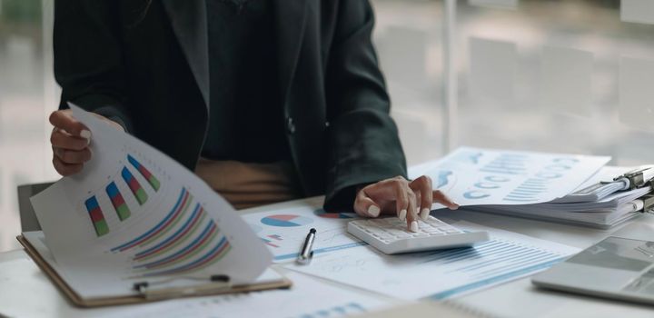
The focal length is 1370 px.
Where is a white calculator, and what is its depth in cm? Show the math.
Location: (411, 241)
Edge pixels: (348, 230), (488, 239)
Apparent size = sqrt((488 - 348)^2 + (239 - 230)^2) = 140 px
Physical size ≈ 15.5 cm
Distance = focal length * physical size / apparent size = 1370 * 15.5 / 140 = 151.7 cm
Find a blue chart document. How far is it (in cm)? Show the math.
Location: (440, 265)
Edge pixels: (290, 268), (576, 252)
Apparent size = sqrt((576 - 290)^2 + (268 - 252)^2) = 286 px
Physical size ≈ 30.3 cm
Distance = focal length * physical size / apparent size = 1370 * 30.3 / 286 = 145.1 cm
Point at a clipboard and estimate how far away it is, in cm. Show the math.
Location: (142, 297)
Edge pixels: (27, 253), (289, 286)
Apparent size = sqrt((289 - 27)^2 + (286 - 253)^2) = 264 px
Physical size ≈ 25.9 cm
Distance = focal length * physical size / apparent size = 1370 * 25.9 / 264 = 134.4 cm
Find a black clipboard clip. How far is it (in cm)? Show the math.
Location: (182, 291)
Edge pixels: (134, 290), (231, 283)
Apparent size = sqrt((231 - 134)^2 + (290 - 283)^2) = 97 px
Physical size ≈ 9.4 cm
Distance = focal length * physical size / apparent size = 1370 * 9.4 / 97 = 132.8 cm
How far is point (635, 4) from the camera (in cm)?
200.1
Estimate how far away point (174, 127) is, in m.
1.839
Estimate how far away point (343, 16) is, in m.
1.981
